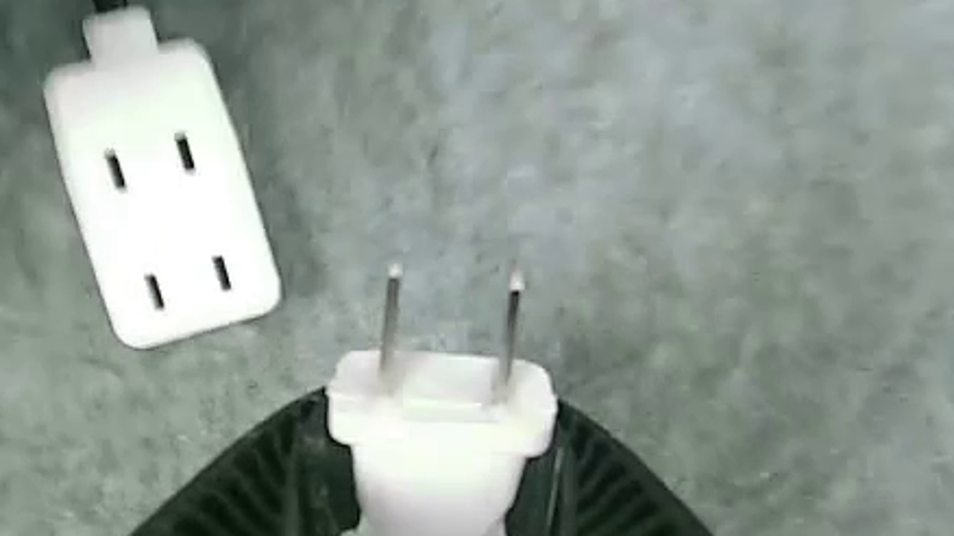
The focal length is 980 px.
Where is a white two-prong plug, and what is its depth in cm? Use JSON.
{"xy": [441, 428], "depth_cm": 11.1}
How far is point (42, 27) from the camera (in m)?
0.180
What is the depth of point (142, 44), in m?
0.171
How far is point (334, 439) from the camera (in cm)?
11.5
